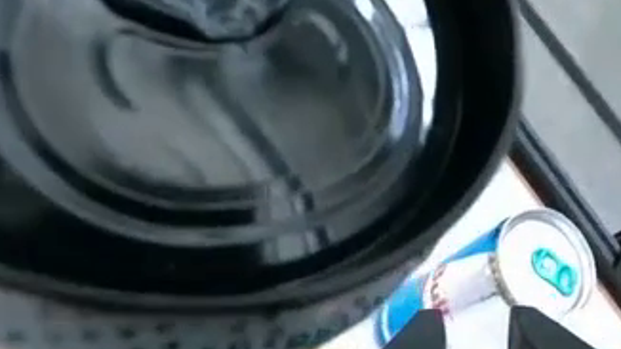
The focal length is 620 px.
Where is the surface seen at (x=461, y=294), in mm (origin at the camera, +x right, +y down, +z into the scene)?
(71, 56, 281)

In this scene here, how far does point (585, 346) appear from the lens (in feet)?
0.267

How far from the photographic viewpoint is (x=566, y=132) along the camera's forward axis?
1689mm

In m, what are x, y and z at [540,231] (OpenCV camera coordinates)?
(0.106, 0.026, 0.273)

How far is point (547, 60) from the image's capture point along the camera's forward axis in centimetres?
179.5

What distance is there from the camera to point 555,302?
0.256 meters

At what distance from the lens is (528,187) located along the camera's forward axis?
455 millimetres

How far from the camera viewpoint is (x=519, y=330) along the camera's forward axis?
93 millimetres

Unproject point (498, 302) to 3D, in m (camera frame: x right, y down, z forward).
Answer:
(0.082, 0.055, 0.257)

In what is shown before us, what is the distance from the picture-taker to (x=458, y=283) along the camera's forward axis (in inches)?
11.24

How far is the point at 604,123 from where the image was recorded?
5.807 ft

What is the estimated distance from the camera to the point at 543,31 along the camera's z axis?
1.847 metres
